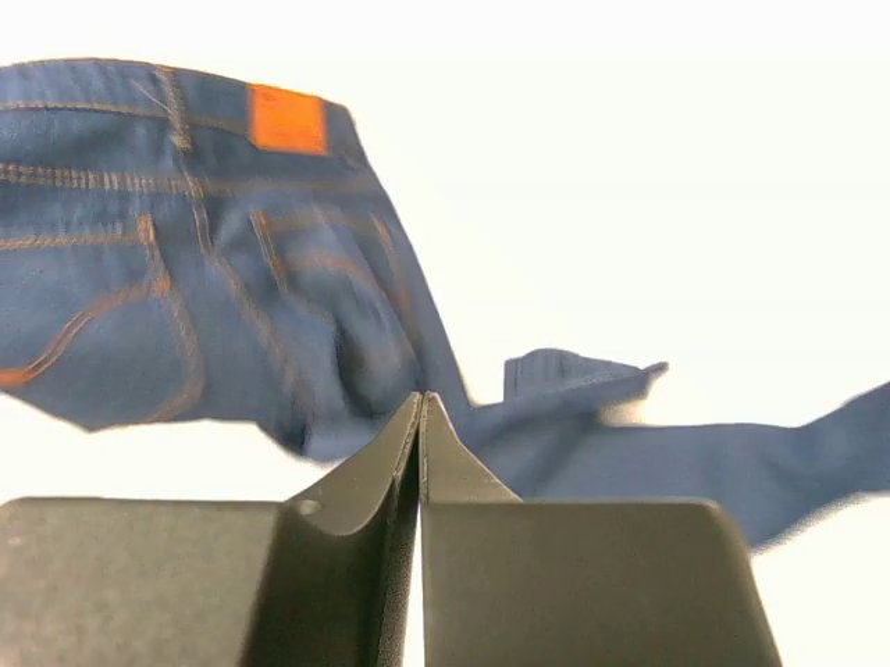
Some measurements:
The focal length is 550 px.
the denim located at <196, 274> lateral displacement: 21cm to the left
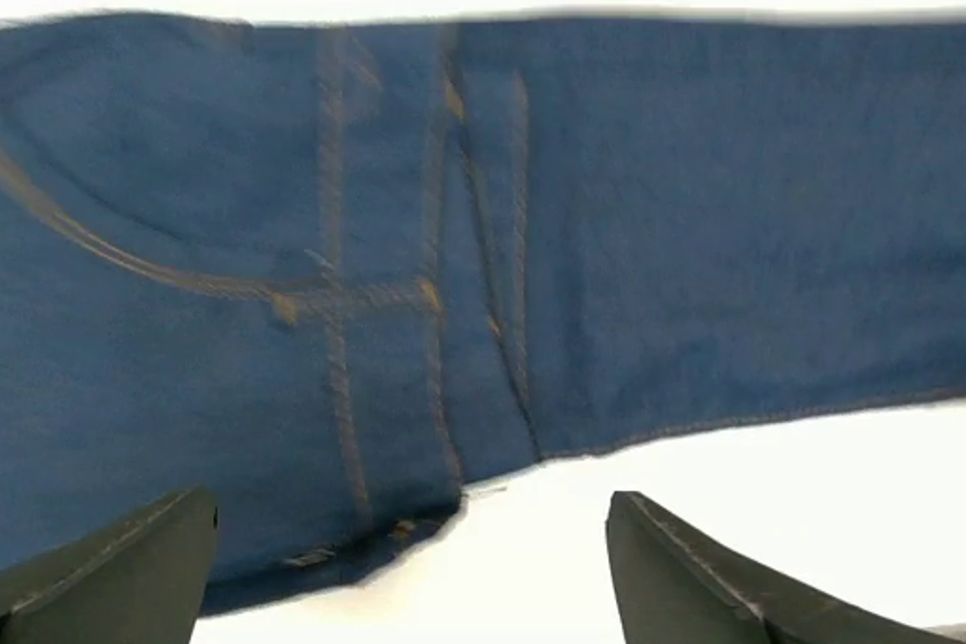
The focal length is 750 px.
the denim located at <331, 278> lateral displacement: 4cm to the left
